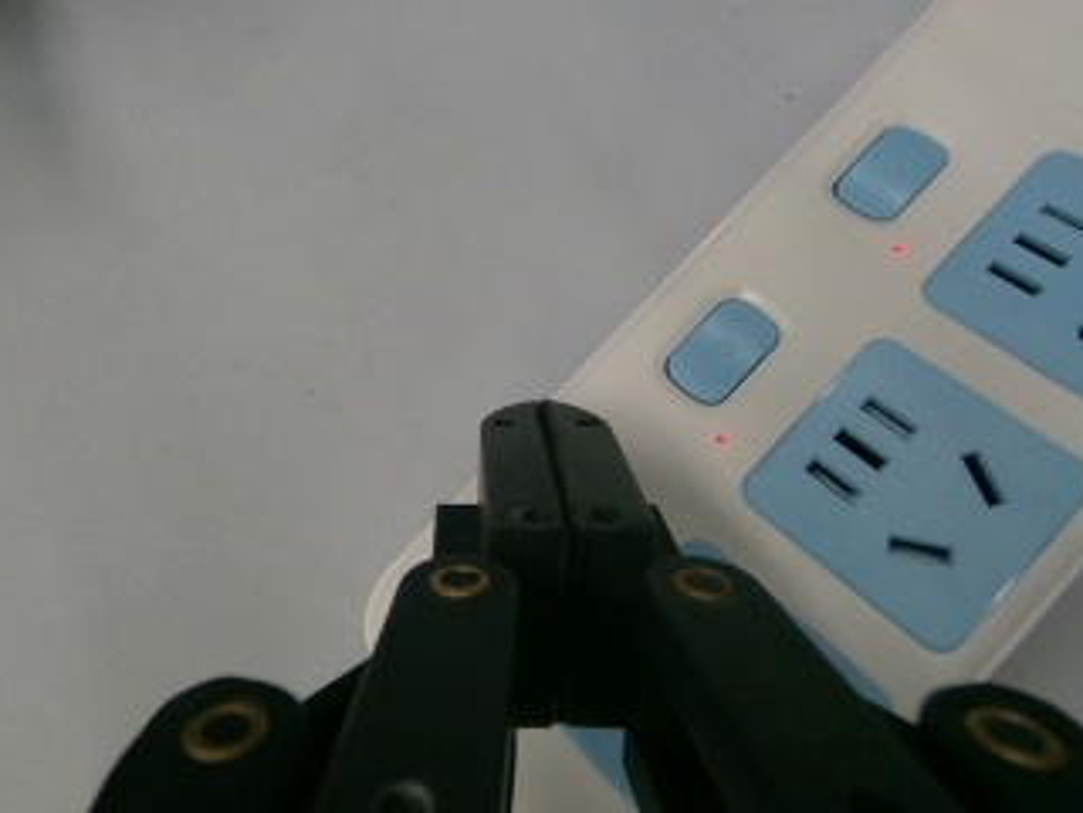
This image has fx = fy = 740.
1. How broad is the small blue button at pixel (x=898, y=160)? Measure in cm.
~1.1 centimeters
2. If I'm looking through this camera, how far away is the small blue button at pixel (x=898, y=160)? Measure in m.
~0.121 meters
